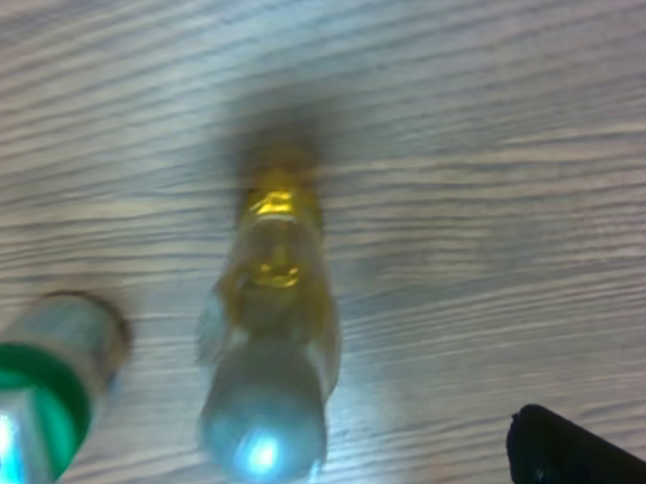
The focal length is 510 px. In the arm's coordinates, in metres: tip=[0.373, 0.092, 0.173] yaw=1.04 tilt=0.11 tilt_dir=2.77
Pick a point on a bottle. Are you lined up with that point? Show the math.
Bottle: pixel (270, 346)
Going straight down, the gripper lands at: (272, 288)
Error right in the image ≈ 0.000 m
Error up in the image ≈ -0.006 m
Image right, in the arm's axes = (cos(yaw), sin(yaw)) = (cos(1.04), sin(1.04)) = (0.506, 0.862)
Image up, in the arm's axes = (-sin(yaw), cos(yaw)) = (-0.862, 0.506)
Move = error right × image right + error up × image up = 0.000 × (0.506, 0.862) + (-0.006) × (-0.862, 0.506) = (0.005, -0.003) m
Target = tip + move = (0.373, 0.092) + (0.005, -0.003) = (0.378, 0.089) m
Distance to move = √(0.005² + (-0.003)²) = 0.006 m
Lined up (within 0.02 m)? 0.006 < 0.02, so yes
